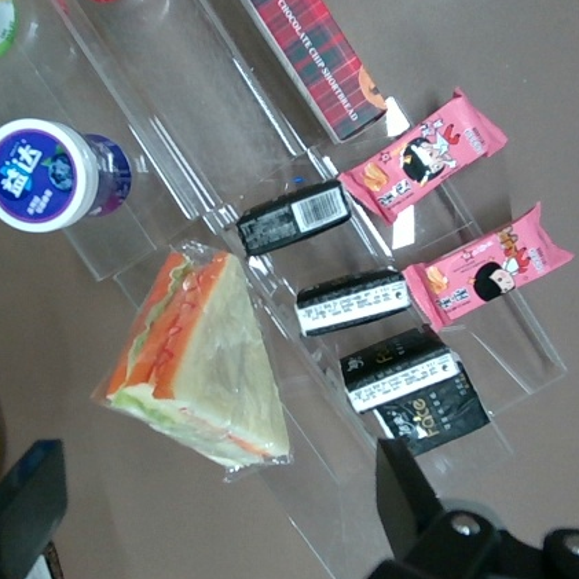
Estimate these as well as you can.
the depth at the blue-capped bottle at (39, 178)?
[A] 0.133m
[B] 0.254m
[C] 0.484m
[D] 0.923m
B

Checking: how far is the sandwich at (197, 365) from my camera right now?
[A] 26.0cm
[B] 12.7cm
A

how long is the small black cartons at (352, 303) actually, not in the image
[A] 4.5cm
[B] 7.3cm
B

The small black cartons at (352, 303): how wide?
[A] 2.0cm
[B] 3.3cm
B

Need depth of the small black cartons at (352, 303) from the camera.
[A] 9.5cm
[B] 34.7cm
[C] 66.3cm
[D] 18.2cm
B

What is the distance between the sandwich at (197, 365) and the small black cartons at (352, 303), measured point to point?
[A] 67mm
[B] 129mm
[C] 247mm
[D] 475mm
B

